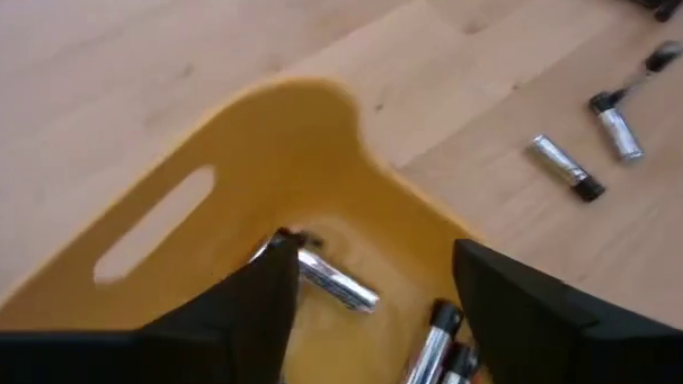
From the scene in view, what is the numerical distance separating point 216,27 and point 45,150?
0.407 ft

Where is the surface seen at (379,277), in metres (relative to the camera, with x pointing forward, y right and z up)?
(0.175, 0.018, -0.041)

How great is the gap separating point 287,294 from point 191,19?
217 mm

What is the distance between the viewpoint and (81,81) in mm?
221

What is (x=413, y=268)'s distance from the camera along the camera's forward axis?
0.570 feet

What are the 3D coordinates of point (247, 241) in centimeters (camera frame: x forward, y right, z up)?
(17.6, -4.5, -2.4)

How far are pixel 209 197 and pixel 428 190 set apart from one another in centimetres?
11.0

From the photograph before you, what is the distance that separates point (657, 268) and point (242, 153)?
0.205 metres

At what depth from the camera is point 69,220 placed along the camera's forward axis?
0.188 metres

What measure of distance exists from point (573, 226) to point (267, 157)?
15.7cm

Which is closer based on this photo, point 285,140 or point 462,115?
point 285,140

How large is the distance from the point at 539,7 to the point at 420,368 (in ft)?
0.787

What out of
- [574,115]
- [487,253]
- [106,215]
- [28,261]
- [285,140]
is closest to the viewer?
[487,253]

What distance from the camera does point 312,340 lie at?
6.46 inches

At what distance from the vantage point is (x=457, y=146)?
20.4 centimetres

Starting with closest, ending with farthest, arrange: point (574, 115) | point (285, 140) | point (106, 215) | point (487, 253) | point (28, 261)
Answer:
point (487, 253), point (106, 215), point (285, 140), point (28, 261), point (574, 115)

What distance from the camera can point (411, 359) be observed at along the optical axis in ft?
0.517

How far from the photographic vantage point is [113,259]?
0.581 ft

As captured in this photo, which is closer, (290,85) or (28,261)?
(290,85)

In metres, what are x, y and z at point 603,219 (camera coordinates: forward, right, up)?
(0.188, 0.136, -0.014)

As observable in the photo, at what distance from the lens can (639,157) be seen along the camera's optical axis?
20.0cm

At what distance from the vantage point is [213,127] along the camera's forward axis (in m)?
0.128

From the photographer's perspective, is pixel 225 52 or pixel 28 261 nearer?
pixel 28 261
